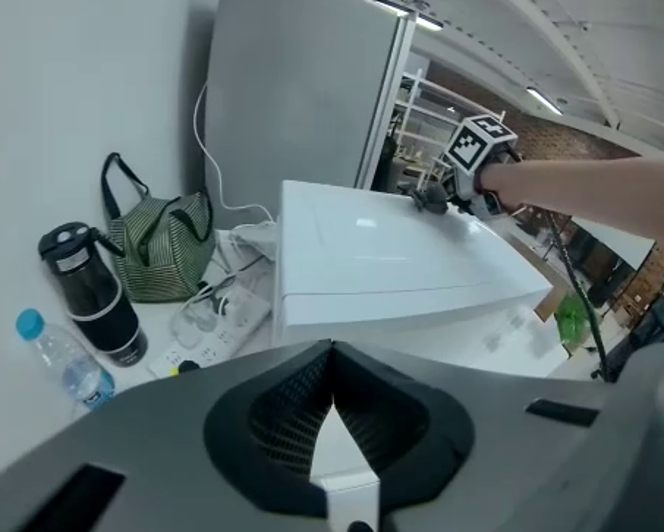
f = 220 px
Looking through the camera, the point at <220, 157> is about 0.535 meters away.
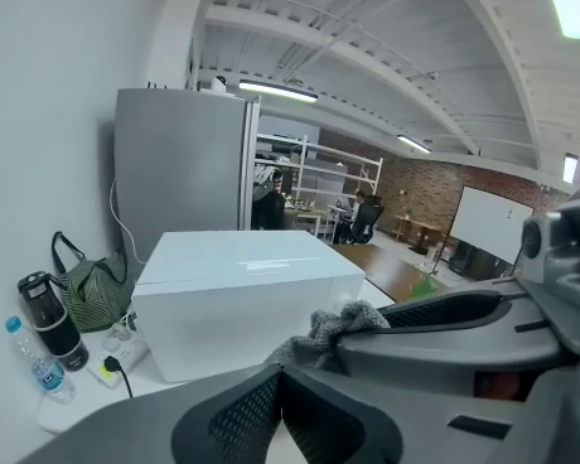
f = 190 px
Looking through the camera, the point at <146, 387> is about 0.258 meters away.
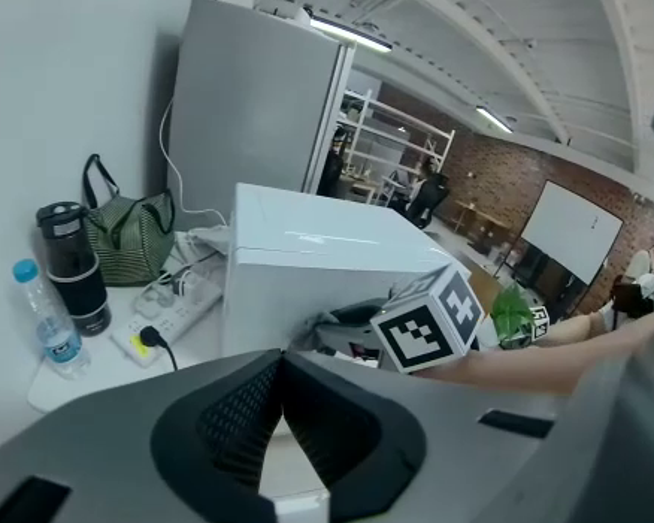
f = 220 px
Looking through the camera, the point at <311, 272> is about 0.282 meters away.
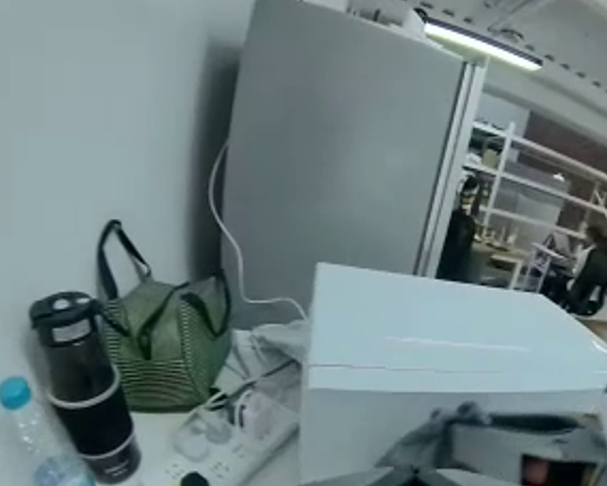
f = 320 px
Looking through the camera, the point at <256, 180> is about 0.753 meters away.
